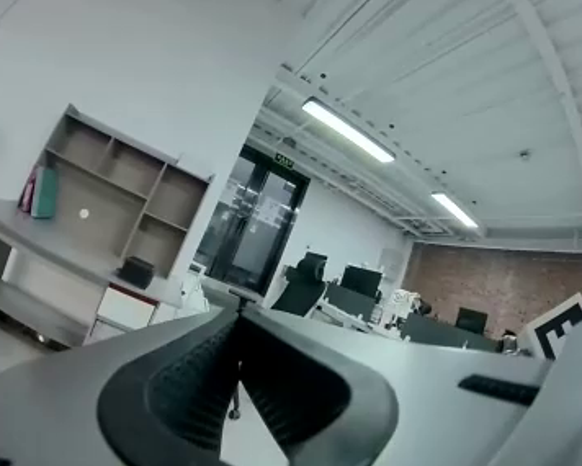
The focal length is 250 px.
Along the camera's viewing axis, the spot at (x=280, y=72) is 2.3 metres out.
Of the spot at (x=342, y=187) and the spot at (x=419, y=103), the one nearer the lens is the spot at (x=419, y=103).
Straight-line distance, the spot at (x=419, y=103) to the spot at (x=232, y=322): 2.9 metres.
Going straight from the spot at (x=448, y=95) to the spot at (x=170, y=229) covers 2.7 metres.
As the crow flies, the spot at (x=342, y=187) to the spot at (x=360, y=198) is 0.5 metres.
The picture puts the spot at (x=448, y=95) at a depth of 2.0 metres.
